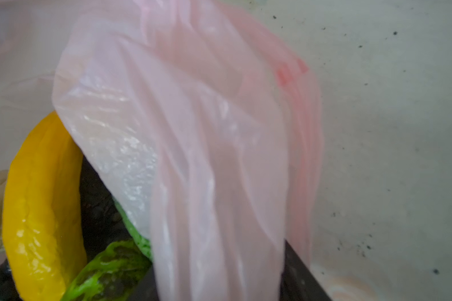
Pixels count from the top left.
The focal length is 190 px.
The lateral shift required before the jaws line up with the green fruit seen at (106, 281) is 0.059m to the left.
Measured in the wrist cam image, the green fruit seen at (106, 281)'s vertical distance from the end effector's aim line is 0.014m down.
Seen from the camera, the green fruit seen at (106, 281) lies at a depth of 0.095m.
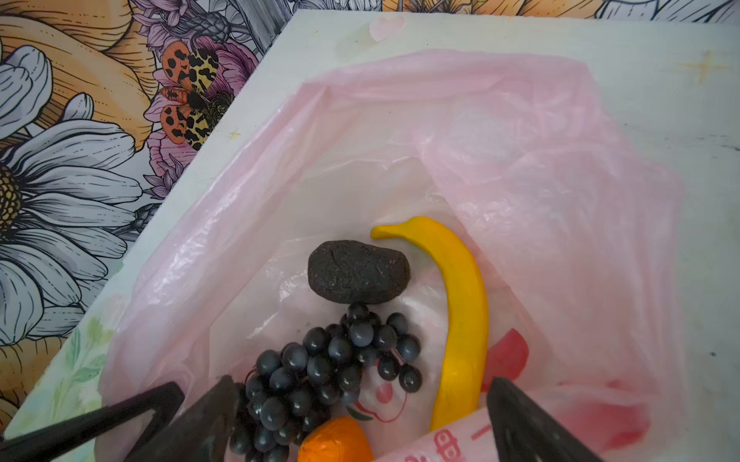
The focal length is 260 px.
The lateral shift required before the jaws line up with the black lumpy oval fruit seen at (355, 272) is 0.003m to the left.
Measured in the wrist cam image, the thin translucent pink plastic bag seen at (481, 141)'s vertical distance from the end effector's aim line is 0.069m up.
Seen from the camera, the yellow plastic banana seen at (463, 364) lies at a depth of 0.181m.
